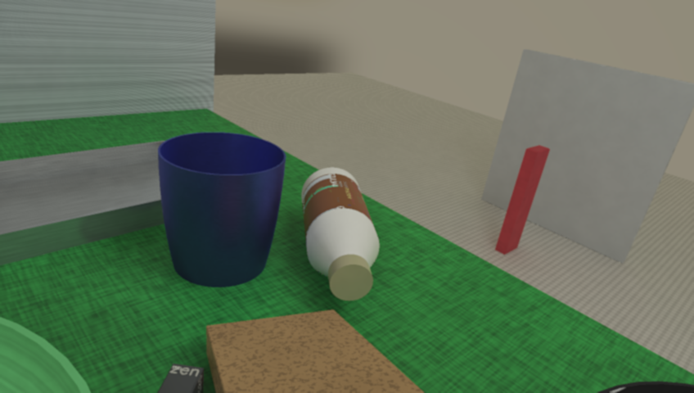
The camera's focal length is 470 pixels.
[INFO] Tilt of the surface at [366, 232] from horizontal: 43°
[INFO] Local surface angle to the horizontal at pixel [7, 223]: 0°
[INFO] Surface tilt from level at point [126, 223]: 90°
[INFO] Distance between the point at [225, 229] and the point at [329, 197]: 0.10 metres
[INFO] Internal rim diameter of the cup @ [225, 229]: 0.09 metres
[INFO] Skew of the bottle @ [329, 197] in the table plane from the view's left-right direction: 82°
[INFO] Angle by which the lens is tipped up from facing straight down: 66°
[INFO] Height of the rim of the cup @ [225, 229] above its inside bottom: 0.09 metres
